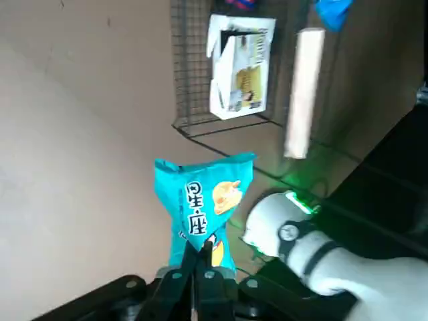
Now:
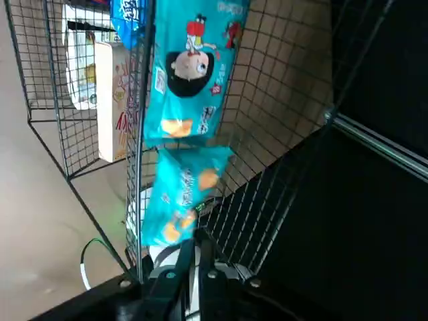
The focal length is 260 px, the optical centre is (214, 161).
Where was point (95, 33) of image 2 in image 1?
[247, 37]
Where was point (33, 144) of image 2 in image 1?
hidden
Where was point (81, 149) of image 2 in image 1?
hidden
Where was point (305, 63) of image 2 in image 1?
[400, 40]
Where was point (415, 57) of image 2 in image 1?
out of view
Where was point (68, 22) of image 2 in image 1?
[220, 31]
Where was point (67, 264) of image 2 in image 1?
hidden
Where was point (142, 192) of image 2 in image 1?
[260, 202]
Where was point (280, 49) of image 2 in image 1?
[378, 30]
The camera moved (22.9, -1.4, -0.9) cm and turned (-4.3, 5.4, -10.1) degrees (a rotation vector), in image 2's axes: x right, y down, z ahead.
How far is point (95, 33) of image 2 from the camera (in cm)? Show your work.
Match in image 1: (247, 37)
Lens distortion: small
Corrected for the turn = (247, 37) rotated by (4.3, -5.4, 10.1) degrees = (247, 20)
Parallax in x = 247 - 95 = 152 px
Pixels from centre = 247 - 214 = 33 px
Depth = (focal length * move right - pixels from centre * move ahead) / parallax = (260 * 22.9 - 33 * (-0.9)) / 152 = (5954 - (-29.7)) / 152 = 5983.7 / 152 = 39.4 cm
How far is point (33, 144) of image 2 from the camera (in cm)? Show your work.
Match in image 1: hidden, so can't triangulate
Depth ~ 49.5 cm
